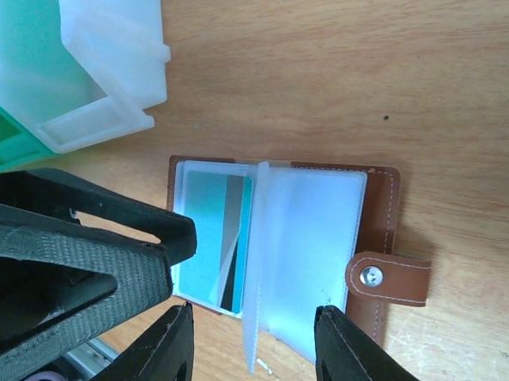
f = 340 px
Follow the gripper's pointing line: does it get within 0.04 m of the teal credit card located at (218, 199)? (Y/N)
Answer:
Y.
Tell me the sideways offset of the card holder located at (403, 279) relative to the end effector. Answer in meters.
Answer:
0.07 m to the right.
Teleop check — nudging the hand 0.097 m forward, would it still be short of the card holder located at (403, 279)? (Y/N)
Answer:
N.
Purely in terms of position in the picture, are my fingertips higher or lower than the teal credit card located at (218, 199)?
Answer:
Lower.
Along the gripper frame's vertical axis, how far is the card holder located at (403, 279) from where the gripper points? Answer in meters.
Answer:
0.02 m down.
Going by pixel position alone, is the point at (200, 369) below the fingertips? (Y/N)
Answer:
Y.
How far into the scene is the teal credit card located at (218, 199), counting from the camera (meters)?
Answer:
0.21 m.
